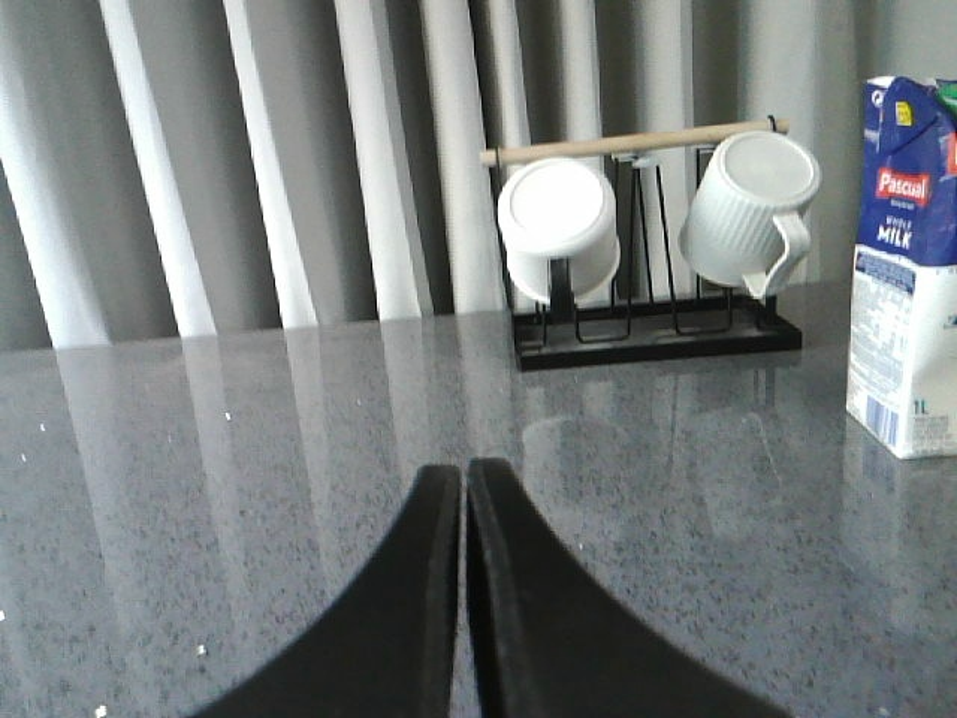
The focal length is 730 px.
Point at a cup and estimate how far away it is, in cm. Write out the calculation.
Position in the image: (745, 238)
Endpoints: (728, 284), (784, 136)
Apparent span = √((784 − 728)² + (284 − 136)²) = 158 px
True span ≈ 11.6 cm
Distance from the camera = focal length × true span ÷ apparent span = 730 × 11.6 ÷ 158 = 53.6 cm
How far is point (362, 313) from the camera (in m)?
0.824
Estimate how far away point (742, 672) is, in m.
0.270
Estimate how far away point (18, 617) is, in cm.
35.4
